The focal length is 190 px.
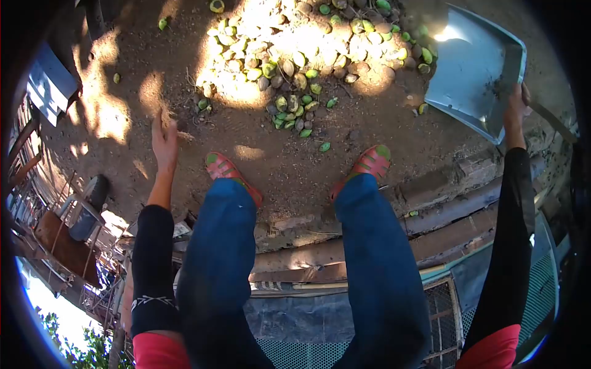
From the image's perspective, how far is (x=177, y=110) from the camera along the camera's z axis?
0.415m

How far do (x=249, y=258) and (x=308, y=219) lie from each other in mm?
274

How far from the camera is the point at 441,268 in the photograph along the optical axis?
0.786 metres

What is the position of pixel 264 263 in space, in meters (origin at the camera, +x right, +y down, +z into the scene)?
(-0.139, 0.330, 0.747)

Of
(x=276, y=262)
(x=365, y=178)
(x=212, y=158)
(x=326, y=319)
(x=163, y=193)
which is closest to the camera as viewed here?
(x=163, y=193)

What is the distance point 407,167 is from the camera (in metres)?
0.523

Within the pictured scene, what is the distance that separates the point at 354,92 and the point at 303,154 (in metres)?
0.221

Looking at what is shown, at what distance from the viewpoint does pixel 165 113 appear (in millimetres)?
424

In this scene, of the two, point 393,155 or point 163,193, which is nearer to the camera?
point 163,193

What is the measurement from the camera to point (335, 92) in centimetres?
38.3

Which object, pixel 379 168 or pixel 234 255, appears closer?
pixel 234 255

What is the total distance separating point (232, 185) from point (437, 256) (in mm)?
874

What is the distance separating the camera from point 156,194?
13.28 inches

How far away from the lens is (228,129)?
0.471 metres

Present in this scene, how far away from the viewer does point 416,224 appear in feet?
1.865

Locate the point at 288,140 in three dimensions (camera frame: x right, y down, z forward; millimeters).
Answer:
(-23, -122, 497)

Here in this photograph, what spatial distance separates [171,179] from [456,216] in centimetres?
93.4

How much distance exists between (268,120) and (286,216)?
1.232 feet

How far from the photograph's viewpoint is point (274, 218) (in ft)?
2.354

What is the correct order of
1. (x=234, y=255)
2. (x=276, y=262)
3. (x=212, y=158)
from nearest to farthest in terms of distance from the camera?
(x=234, y=255), (x=212, y=158), (x=276, y=262)

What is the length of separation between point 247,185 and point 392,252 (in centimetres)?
45.3

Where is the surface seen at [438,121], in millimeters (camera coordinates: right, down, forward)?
(399, -182, 401)

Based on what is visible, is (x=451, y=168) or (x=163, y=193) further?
(x=451, y=168)
